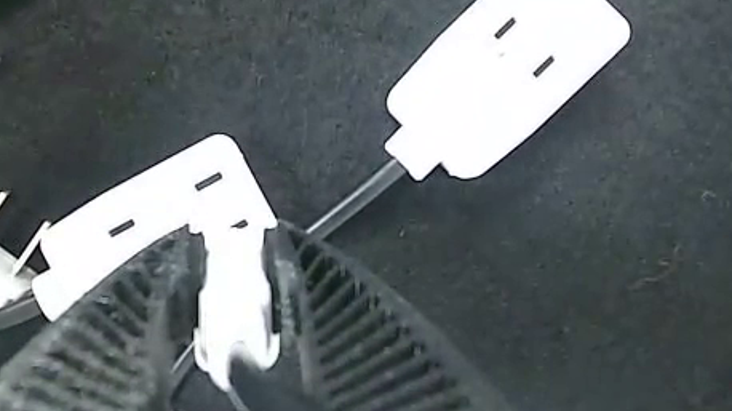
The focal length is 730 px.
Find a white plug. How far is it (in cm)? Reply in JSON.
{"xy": [541, 32], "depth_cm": 15.8}
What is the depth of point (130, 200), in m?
0.16
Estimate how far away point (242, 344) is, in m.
0.12
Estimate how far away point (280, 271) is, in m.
0.12
